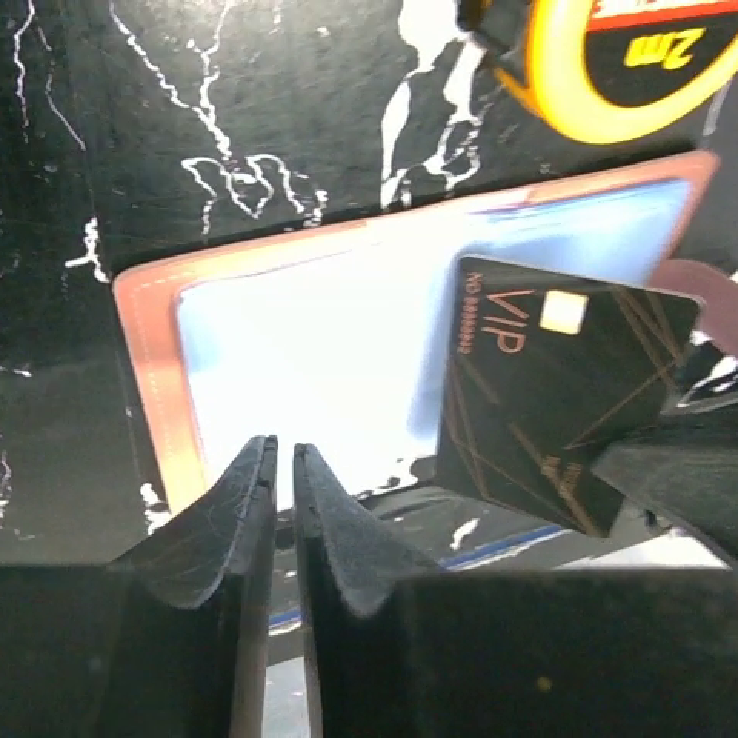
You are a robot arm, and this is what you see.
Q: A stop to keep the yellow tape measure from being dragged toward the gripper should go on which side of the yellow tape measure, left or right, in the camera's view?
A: left
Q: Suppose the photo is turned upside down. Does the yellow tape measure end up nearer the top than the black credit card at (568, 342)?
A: no
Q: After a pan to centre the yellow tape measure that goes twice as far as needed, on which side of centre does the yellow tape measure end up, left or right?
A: left
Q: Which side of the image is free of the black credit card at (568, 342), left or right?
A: left
